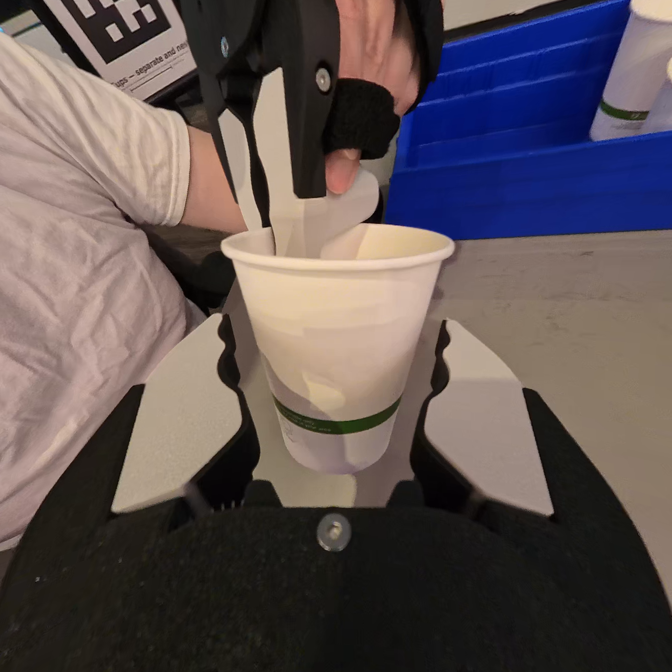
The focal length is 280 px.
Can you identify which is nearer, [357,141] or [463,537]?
[463,537]

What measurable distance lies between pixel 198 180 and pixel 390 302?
1.047ft

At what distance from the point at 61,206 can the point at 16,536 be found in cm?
29.8

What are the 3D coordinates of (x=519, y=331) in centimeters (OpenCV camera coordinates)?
(16.7, -0.4, 25.7)

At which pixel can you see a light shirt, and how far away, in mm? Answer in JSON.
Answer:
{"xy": [72, 254], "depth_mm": 251}

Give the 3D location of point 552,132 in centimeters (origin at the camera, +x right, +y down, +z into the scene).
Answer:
(26.9, -25.4, 35.1)

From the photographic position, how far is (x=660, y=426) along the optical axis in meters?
0.20

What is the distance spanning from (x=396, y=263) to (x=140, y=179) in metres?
0.33

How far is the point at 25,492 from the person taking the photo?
8.85 inches

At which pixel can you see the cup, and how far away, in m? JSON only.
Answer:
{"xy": [334, 345], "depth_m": 0.097}

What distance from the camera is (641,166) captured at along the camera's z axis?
0.21 metres

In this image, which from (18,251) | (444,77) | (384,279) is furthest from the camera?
(444,77)

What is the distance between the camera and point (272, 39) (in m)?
0.09

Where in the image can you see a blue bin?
(527,152)

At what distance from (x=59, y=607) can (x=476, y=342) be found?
119 millimetres

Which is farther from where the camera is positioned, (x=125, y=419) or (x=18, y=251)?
(x=18, y=251)

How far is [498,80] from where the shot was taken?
0.34 m

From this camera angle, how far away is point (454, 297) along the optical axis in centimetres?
29.0

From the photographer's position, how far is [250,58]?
0.10 meters

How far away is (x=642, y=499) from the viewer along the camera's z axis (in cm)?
18.6

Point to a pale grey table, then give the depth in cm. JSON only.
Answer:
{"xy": [563, 309], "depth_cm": 25.5}

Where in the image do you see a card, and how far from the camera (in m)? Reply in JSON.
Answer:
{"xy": [120, 33], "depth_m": 0.529}
